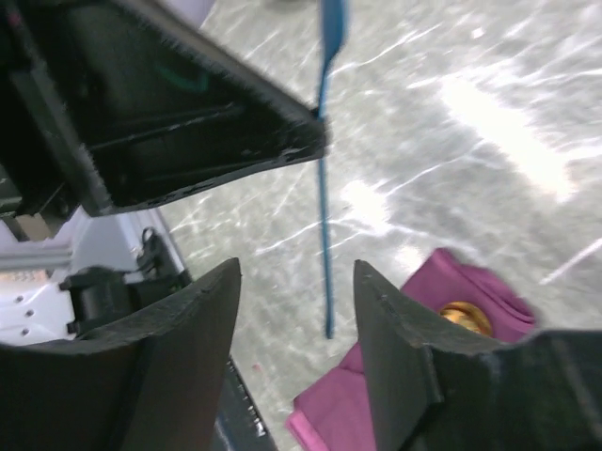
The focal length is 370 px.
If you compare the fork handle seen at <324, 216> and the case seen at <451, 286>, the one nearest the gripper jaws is the case.
